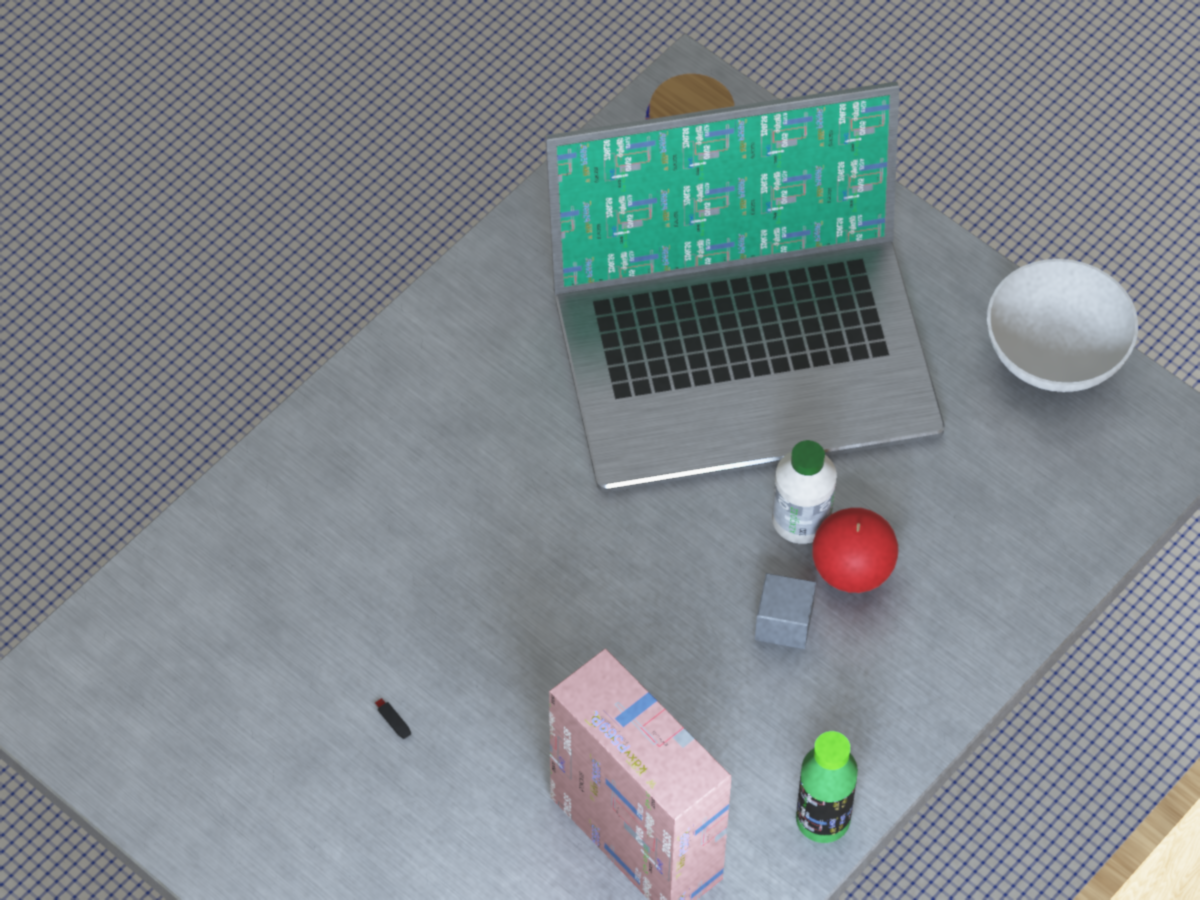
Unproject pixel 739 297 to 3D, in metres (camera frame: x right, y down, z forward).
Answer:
(0.132, -0.145, 3.590)

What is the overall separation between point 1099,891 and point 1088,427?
0.901 metres

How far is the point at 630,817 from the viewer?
3.184m

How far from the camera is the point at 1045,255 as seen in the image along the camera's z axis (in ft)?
15.625

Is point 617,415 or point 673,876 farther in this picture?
point 617,415

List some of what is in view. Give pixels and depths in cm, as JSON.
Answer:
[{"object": "bottle", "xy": [803, 492], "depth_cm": 339.6}]

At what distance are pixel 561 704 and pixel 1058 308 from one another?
729 millimetres

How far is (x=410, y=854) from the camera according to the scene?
129.99 inches

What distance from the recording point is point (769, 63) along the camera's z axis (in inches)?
193.55

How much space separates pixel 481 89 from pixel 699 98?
1.316 metres

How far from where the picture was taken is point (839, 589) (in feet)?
11.204

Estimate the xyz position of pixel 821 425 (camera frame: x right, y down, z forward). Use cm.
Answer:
(20.6, -2.3, 351.8)

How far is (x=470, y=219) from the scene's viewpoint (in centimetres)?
478.6

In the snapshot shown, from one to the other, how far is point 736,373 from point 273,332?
1269 mm

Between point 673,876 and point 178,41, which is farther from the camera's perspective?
point 178,41

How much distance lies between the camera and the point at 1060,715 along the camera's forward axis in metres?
4.426

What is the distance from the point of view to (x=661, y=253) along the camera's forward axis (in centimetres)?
357.8

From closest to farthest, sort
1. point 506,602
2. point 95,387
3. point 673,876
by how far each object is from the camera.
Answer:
point 673,876 → point 506,602 → point 95,387
